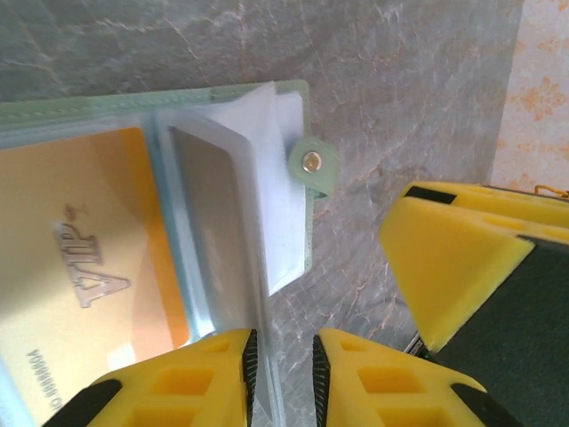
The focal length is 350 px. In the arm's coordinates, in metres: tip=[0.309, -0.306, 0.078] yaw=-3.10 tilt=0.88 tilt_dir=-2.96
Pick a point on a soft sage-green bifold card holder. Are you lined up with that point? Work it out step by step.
Soft sage-green bifold card holder: pixel (156, 209)
Going straight down, the gripper lands at: (171, 278)
Gap right in the image ~ -0.001 m
Gap up in the image ~ 0.027 m
Image right, in the arm's axes = (cos(yaw), sin(yaw)) = (cos(-3.10), sin(-3.10)) = (-0.999, -0.042)
Image up, in the arm's axes = (-sin(yaw), cos(yaw)) = (0.042, -0.999)
Move = gap right * image right + gap up * image up = -0.001 * (-0.999, -0.042) + 0.027 * (0.042, -0.999) = (0.002, -0.027) m
Target = tip + move = (0.309, -0.306) + (0.002, -0.027) = (0.311, -0.333) m
Length of the move = sqrt(0.002**2 + (-0.027)**2) = 0.027 m
Lined up (within 0.02 m)? 0.027 >= 0.02, so no
